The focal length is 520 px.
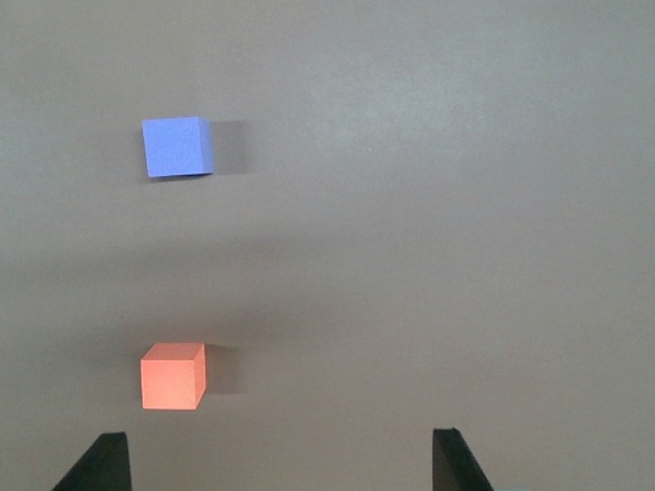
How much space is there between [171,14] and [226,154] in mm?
165

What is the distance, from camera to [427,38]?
0.584m

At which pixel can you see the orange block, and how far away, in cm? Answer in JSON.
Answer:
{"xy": [172, 374], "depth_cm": 58.1}

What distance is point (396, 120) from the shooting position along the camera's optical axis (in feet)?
1.963

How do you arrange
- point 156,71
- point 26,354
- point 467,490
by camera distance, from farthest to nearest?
point 26,354, point 156,71, point 467,490

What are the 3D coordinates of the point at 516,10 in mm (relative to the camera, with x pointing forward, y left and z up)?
(581, -211, 263)

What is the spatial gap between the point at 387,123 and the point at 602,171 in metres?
0.260

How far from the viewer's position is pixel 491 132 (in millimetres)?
603

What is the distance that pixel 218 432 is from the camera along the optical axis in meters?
0.657

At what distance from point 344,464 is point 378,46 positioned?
20.43 inches

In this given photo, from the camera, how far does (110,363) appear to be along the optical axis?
2.095 ft

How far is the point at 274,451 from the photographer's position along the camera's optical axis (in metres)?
0.663

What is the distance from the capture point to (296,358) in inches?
25.31

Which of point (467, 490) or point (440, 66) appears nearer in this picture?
point (467, 490)

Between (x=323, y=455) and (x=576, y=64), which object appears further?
(x=323, y=455)

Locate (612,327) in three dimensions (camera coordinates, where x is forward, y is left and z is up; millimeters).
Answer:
(645, -354, -102)

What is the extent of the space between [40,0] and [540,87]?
573 millimetres

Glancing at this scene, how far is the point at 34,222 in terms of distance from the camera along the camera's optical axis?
607 millimetres
